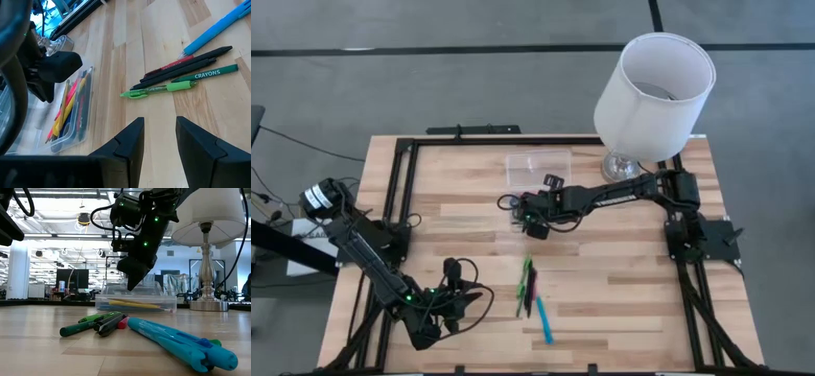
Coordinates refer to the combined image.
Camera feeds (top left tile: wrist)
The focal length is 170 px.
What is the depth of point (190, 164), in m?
0.081
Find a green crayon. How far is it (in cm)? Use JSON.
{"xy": [206, 74], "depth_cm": 22.0}
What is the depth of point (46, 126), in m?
0.423
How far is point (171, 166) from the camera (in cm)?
19.6
